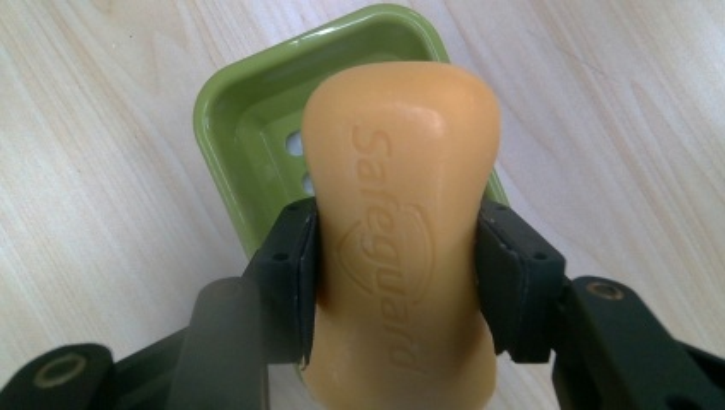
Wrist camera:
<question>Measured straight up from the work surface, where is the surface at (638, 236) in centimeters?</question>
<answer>0.0</answer>
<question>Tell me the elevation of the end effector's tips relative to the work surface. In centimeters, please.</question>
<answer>5.2</answer>
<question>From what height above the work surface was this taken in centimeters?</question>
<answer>16.4</answer>
